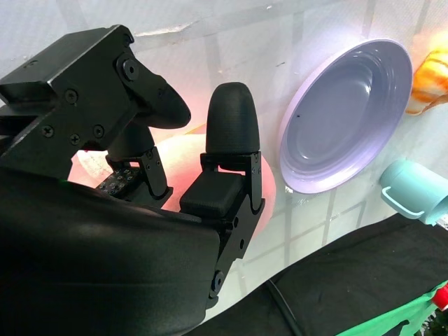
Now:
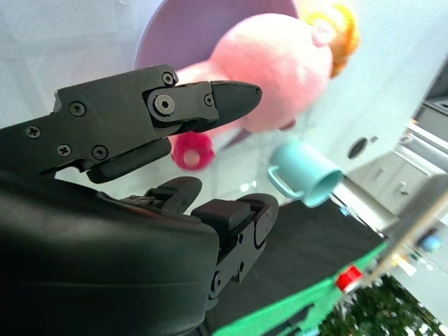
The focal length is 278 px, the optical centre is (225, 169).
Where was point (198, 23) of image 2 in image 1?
[343, 76]
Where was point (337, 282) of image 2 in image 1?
[433, 298]
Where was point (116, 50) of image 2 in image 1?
[282, 108]
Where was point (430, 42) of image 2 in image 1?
out of view
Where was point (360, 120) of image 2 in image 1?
out of view
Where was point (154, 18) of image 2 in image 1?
[313, 80]
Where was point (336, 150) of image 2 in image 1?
[437, 164]
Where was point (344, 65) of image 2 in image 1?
out of view
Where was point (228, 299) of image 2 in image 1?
[324, 314]
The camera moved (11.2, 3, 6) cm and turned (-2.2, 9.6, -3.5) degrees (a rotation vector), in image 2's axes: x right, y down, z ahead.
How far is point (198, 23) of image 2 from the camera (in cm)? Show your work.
In image 1: (343, 76)
Lens distortion: small
With the camera's turn undone = (343, 76) rotated by (2.2, -9.6, 3.5) degrees = (298, 75)
Parallax in x = 298 − 198 = 100 px
Pixels from centre = 298 − 225 = 73 px
Depth = (focal length × move right − pixels from centre × move ahead) / parallax = (278 × 11.2 − 73 × 6) / 100 = (3113.6 − 438) / 100 = 2675.6 / 100 = 26.8 cm
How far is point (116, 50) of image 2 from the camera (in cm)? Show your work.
In image 1: (282, 108)
Lens distortion: small
With the camera's turn undone = (282, 108) rotated by (2.2, -9.6, 3.5) degrees = (239, 100)
Parallax in x = 239 − 116 = 123 px
Pixels from centre = 239 − 225 = 14 px
Depth = (focal length × move right − pixels from centre × move ahead) / parallax = (278 × 11.2 − 14 × 6) / 123 = (3113.6 − 84) / 123 = 3029.6 / 123 = 24.6 cm
